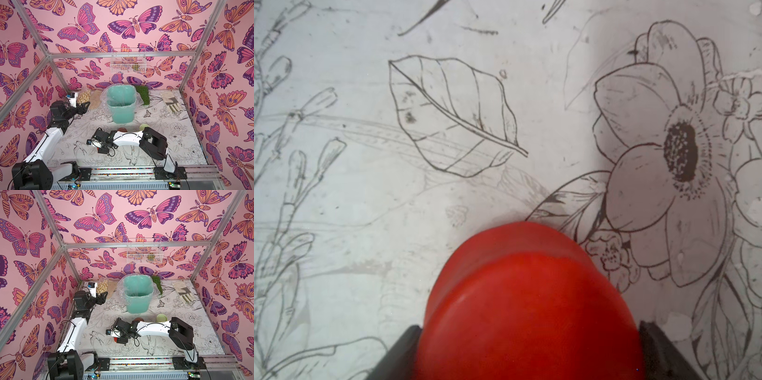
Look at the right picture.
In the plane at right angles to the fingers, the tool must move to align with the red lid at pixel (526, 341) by 2 mm left and 14 mm up.
